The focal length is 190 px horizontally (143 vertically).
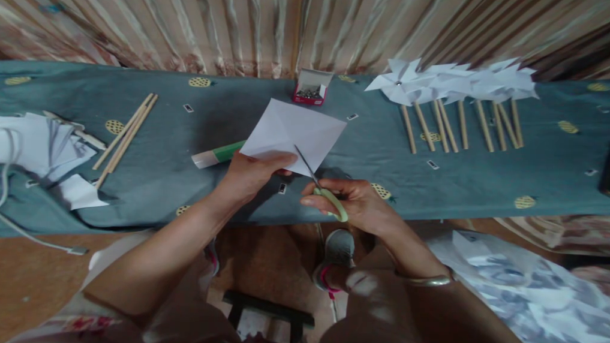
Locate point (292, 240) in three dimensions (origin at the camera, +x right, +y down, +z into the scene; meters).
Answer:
(-0.048, 0.331, 0.704)

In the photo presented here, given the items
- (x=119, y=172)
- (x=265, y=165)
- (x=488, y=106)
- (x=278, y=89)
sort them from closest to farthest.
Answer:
(x=265, y=165) → (x=119, y=172) → (x=278, y=89) → (x=488, y=106)

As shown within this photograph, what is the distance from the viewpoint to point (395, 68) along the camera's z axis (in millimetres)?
405

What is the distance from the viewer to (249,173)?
199mm

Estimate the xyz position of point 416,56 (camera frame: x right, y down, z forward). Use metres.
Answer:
(0.335, -0.475, 0.663)

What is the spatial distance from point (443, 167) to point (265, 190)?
1.046ft

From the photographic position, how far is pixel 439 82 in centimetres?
41.4

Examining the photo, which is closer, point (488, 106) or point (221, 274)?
point (488, 106)

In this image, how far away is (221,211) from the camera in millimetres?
196

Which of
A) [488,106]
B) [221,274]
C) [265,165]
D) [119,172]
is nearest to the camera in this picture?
[265,165]

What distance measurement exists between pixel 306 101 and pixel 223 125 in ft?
0.53

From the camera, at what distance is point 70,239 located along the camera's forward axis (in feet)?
1.77

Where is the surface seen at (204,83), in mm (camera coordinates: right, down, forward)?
(-184, -215, 320)

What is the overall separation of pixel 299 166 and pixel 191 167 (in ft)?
0.56

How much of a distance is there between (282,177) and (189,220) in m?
0.16

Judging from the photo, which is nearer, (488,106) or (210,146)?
(210,146)

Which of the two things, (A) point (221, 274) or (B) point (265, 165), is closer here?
(B) point (265, 165)

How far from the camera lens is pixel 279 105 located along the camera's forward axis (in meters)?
0.23

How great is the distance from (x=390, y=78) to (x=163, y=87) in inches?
16.77

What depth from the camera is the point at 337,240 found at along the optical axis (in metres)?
0.70

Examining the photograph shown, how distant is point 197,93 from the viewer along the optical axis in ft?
1.03

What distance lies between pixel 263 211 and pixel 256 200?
2.5 centimetres

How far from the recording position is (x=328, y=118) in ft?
0.79
